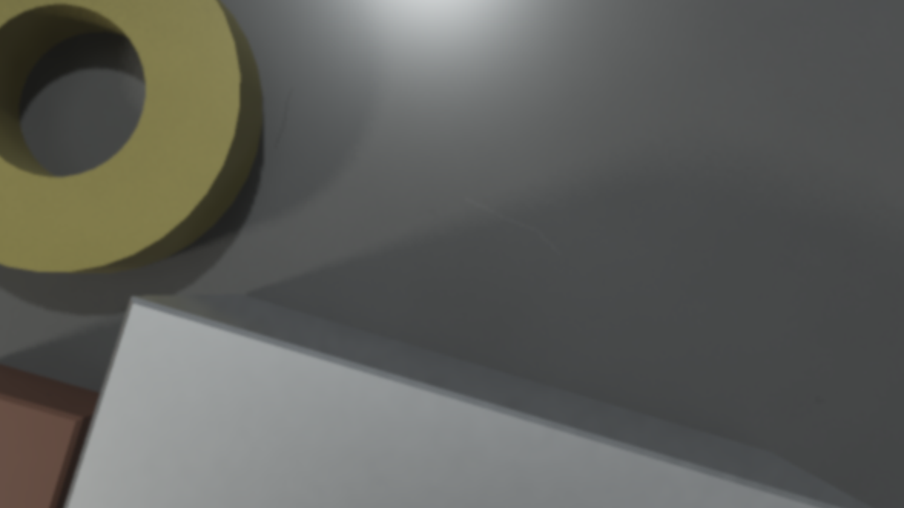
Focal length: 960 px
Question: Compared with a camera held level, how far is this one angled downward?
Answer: 88 degrees

